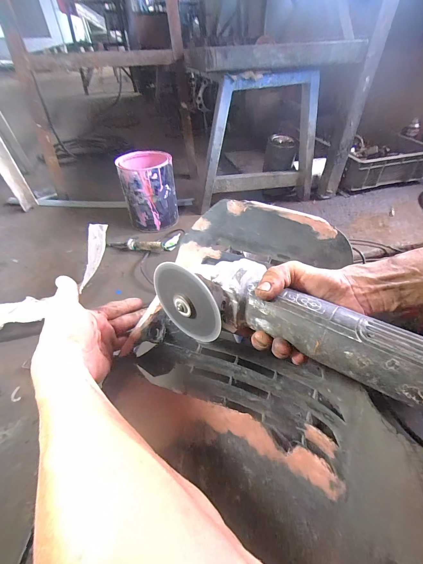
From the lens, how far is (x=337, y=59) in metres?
0.681

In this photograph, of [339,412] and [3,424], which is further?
[3,424]

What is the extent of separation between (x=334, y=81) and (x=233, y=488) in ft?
3.203

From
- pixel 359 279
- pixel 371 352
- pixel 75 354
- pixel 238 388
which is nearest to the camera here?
pixel 371 352

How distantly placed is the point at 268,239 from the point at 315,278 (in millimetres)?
107

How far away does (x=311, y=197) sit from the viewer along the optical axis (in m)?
0.955

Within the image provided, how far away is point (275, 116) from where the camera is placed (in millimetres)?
1127

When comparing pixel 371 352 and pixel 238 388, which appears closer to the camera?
pixel 371 352

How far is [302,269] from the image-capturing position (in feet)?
0.875

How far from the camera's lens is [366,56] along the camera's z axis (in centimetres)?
69.2

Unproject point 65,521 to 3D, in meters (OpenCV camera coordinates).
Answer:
(-0.056, 0.092, 0.099)

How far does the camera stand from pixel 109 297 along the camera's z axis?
645 mm

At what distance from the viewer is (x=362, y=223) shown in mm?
830

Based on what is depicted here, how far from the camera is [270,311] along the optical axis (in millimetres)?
252

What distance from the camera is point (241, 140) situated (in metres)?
1.217

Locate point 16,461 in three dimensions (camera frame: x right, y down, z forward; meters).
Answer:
(-0.291, 0.268, 0.385)

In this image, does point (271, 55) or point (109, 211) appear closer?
point (271, 55)

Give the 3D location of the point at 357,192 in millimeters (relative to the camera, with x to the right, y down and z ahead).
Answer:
(547, -337, 964)

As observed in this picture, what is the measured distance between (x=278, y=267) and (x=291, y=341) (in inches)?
2.88

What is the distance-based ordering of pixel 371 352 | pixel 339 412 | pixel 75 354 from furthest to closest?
pixel 339 412 → pixel 75 354 → pixel 371 352

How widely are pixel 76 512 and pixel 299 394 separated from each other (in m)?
0.297

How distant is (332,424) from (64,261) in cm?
74.4

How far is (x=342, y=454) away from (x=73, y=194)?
1.091 meters
